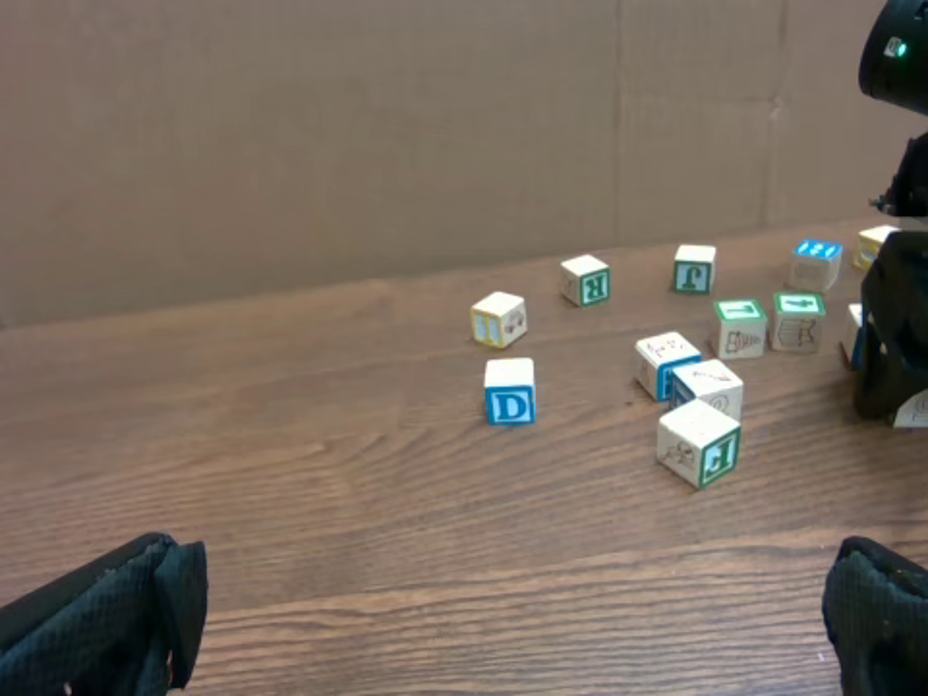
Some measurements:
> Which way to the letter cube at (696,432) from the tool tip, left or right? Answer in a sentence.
Aligning the TCP with the letter cube at (696,432) requires a shift to the right.
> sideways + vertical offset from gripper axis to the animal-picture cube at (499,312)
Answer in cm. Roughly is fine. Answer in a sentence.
Aligning the claw with the animal-picture cube at (499,312) in the gripper's frame takes 1 centimetre right and 11 centimetres down.
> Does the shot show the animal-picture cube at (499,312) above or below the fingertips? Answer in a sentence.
The animal-picture cube at (499,312) appears above the fingertips in the shot.
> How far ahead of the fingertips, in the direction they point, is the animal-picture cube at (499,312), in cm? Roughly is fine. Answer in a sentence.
In the gripper's forward direction, the gap from the tips to the animal-picture cube at (499,312) measures 36 centimetres.
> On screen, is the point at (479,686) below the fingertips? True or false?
True.
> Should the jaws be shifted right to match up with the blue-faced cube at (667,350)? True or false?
true
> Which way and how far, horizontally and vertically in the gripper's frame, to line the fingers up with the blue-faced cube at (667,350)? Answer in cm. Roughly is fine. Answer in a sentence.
The alignment correction needed for the blue-faced cube at (667,350) in the end effector's frame is 11 centimetres right and 10 centimetres down.
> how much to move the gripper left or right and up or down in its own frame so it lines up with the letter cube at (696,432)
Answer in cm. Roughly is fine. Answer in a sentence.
To center the letter cube at (696,432) on the tool axis, the gripper moves 11 centimetres right and 11 centimetres down.
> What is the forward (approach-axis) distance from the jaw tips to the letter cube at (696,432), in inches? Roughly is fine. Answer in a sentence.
To be level with the letter cube at (696,432), the gripper must still advance 8 inches.
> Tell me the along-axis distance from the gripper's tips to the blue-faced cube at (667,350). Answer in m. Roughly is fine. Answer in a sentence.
Moving straight along its axis, the tool tip reaches the level of the blue-faced cube at (667,350) after 0.28 metres.
